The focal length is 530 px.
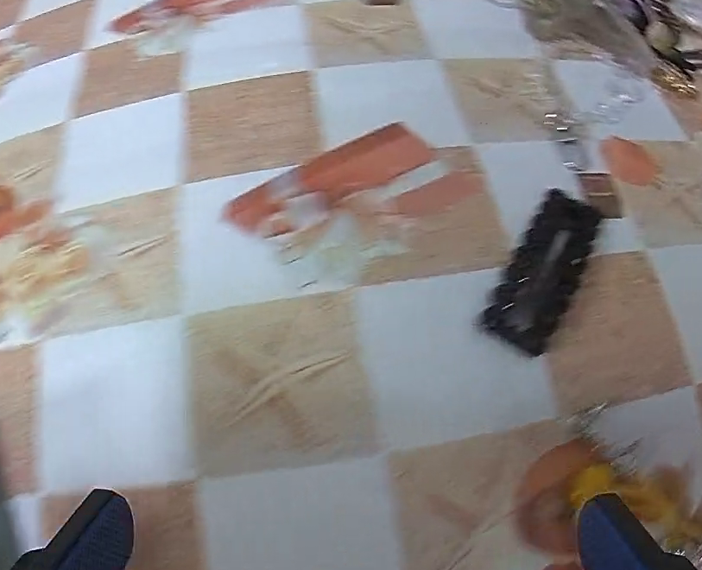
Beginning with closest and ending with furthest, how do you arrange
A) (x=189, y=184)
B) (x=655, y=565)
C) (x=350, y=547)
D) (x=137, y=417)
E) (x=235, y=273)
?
(x=655, y=565)
(x=350, y=547)
(x=137, y=417)
(x=235, y=273)
(x=189, y=184)

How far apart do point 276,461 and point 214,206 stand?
11.1 centimetres

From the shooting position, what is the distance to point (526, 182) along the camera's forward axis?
0.228 meters

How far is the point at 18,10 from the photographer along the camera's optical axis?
0.306m

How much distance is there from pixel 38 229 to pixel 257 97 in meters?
0.124

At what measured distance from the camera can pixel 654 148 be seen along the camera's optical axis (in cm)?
24.2

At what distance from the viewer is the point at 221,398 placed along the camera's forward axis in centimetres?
18.5

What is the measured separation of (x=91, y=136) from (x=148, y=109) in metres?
0.033

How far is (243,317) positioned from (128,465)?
71 mm

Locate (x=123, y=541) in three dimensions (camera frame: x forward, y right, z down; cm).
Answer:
(10.2, -5.1, 5.6)

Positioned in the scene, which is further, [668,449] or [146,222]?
[146,222]

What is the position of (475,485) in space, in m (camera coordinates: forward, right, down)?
(0.170, 0.043, 0.068)

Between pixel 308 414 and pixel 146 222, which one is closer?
pixel 308 414

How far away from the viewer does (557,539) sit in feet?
0.528

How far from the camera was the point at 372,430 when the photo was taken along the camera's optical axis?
180 millimetres

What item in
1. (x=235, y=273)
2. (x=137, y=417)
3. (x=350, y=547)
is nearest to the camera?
(x=350, y=547)

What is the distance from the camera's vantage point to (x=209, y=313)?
0.657ft

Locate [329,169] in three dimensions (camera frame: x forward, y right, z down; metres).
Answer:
(0.230, -0.009, -0.051)

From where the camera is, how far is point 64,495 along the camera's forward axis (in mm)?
168

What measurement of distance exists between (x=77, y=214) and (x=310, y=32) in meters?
0.158

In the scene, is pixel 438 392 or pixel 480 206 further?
pixel 480 206

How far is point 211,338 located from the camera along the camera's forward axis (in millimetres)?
196

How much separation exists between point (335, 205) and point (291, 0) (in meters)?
0.157
